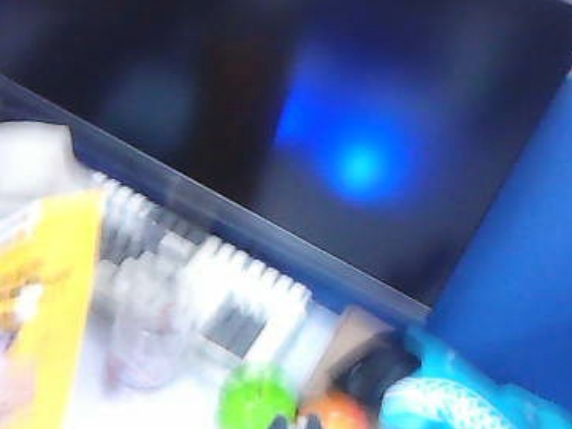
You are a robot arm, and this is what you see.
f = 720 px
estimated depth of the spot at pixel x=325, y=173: 70.1 cm
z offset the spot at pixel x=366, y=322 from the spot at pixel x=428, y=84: 33.0 cm
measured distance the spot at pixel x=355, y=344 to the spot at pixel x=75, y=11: 50.3 cm
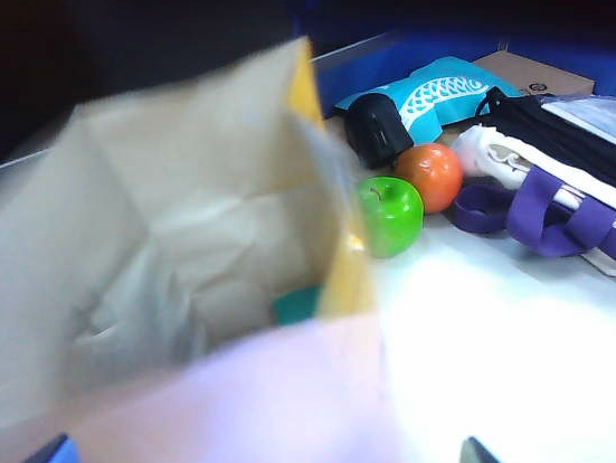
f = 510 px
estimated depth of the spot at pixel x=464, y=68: 74.1 cm
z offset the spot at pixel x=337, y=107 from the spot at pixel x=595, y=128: 10.6 cm
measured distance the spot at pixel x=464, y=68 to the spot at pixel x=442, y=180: 29.3 cm
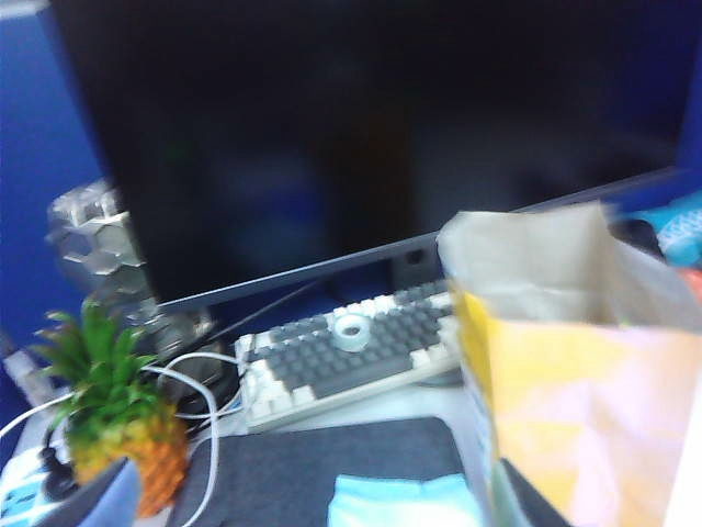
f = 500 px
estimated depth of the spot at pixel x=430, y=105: 46.7 cm
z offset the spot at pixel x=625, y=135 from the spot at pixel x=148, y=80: 16.6 cm
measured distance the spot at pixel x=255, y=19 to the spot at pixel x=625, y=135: 41.3 cm
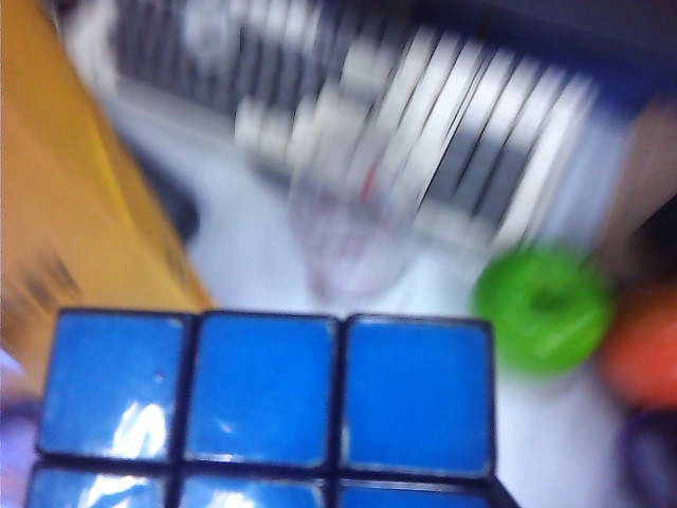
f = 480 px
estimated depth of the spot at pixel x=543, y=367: 29.6 cm
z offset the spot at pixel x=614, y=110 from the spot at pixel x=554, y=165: 7.3 cm
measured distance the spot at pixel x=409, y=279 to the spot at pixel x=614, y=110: 24.2 cm
